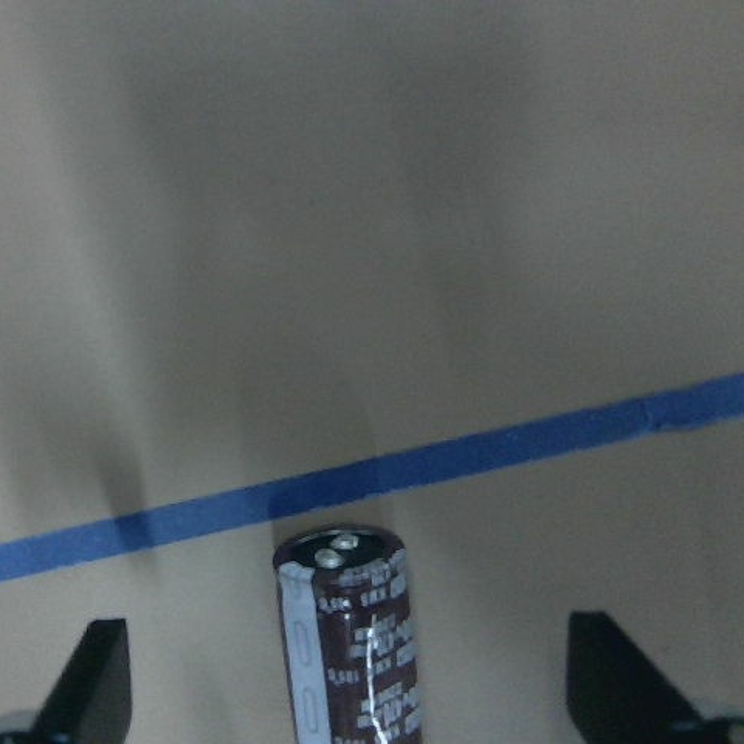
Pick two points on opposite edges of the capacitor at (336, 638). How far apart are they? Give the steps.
True size ≈ 2.8 cm
Edges: (285, 644), (413, 630)
Size in pixels = sqrt((413 - 285)^2 + (644 - 630)^2) = 129 px
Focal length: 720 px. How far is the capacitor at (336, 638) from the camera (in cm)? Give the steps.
Distance = focal length * true size / size in pixels = 720 * 2.8 / 129 = 15.6 cm
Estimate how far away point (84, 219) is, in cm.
16.8
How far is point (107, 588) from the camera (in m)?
0.18
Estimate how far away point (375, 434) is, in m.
0.17
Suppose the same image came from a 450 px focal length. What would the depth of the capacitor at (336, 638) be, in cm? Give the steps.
Distance = focal length * true size / size in pixels = 450 * 2.8 / 129 = 9.8 cm
